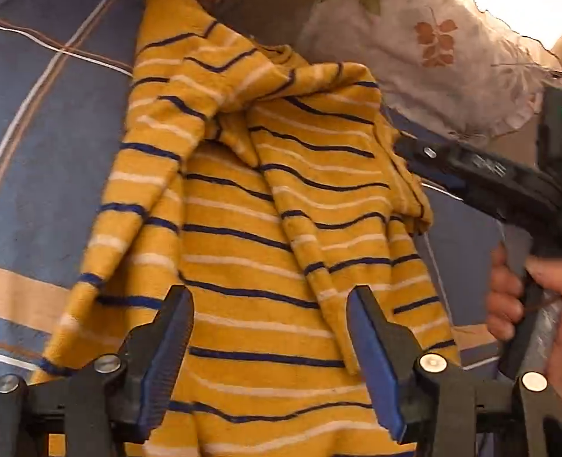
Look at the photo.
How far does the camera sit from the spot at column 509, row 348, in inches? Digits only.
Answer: 8.2
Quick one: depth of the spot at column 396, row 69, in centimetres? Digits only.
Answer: 45.0
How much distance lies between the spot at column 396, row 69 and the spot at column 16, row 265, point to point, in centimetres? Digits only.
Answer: 49.0
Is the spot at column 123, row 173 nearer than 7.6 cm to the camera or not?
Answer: No
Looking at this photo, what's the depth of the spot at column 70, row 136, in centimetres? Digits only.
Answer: 20.5
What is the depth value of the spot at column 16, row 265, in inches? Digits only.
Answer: 5.9
